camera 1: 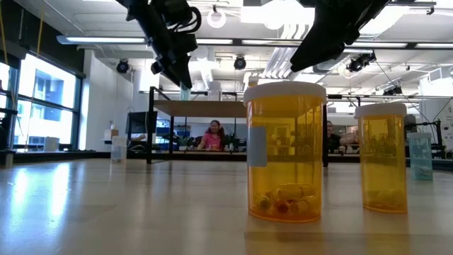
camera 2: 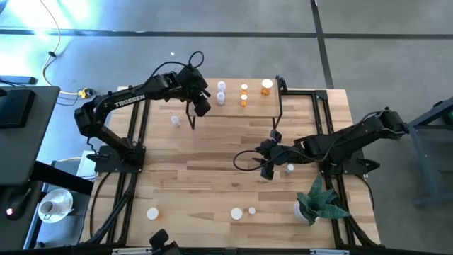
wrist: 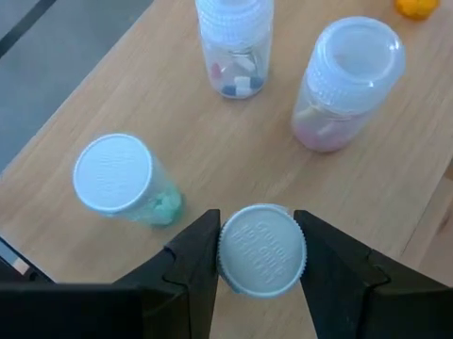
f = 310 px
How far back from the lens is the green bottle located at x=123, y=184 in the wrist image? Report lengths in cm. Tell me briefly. 9.8 cm.
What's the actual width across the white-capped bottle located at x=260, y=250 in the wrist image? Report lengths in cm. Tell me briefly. I'd put it at 2.6 cm.
